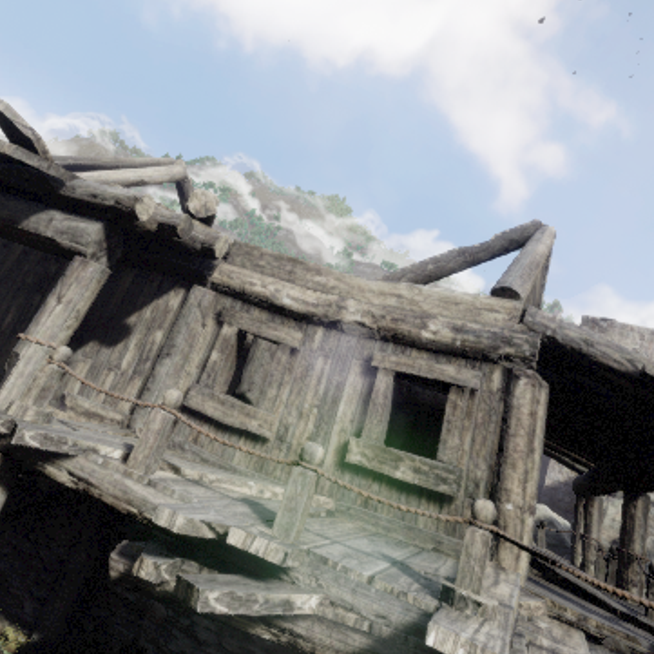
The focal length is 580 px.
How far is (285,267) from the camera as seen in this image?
8333 mm

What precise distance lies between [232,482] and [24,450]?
2.00 metres

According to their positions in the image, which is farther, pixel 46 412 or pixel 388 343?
pixel 388 343

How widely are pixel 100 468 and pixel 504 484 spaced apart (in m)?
4.16

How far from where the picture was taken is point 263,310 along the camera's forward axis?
8298mm

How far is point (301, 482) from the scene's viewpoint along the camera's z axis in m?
4.95

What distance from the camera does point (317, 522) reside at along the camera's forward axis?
6.02 metres

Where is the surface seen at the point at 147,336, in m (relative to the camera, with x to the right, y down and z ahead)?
(-2.60, 0.10, 8.59)

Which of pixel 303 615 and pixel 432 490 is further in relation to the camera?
pixel 432 490

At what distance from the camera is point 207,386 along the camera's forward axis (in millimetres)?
8033

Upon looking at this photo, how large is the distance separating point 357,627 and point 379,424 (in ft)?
9.85

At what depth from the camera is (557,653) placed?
4791 millimetres

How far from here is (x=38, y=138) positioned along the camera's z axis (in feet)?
21.4

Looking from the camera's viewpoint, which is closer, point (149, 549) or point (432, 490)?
point (149, 549)

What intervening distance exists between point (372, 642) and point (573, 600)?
13.7 feet

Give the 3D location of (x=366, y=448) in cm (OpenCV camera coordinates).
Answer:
(49, 142, 704)

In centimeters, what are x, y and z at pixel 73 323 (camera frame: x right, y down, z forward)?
(-276, -6, 645)

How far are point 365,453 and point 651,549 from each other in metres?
12.7

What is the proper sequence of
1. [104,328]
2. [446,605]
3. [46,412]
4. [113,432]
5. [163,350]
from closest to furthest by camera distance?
1. [446,605]
2. [46,412]
3. [113,432]
4. [163,350]
5. [104,328]

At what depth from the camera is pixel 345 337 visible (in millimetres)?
7735

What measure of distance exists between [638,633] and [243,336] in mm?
5993

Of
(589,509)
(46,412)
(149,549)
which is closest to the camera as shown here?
(149,549)

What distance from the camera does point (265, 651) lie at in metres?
6.77
